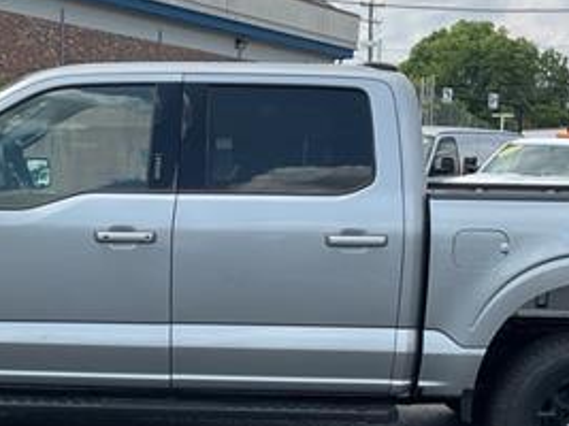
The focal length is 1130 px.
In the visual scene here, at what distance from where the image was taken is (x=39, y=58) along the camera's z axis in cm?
2941

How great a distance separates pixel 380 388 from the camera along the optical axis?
5.18 meters

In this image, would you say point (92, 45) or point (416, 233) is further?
point (92, 45)

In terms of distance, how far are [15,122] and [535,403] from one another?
2.71 meters

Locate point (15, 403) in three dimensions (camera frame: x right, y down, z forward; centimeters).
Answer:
(-123, 87, 510)

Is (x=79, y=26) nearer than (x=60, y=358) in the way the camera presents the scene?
No

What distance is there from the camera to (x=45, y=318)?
5142 millimetres

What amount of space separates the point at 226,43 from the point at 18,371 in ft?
109

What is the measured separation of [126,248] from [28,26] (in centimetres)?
2512

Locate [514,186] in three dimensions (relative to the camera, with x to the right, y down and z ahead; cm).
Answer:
(123, -14, 619)

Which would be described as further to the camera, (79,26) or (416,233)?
(79,26)

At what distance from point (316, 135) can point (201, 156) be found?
0.54 metres

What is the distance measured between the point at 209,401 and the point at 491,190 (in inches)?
65.7

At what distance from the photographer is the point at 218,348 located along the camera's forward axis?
5130 millimetres

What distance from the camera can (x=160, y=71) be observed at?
17.5 ft

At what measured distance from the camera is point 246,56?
127ft

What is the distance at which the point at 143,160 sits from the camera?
5.24 metres

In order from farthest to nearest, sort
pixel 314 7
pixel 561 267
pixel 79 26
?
pixel 314 7 → pixel 79 26 → pixel 561 267

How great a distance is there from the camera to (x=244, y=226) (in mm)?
5107

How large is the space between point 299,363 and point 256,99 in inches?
49.0

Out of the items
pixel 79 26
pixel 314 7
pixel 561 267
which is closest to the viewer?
pixel 561 267

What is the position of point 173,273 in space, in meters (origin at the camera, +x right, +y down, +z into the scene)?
(-0.50, 0.27, 5.10)

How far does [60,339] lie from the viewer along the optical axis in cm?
512
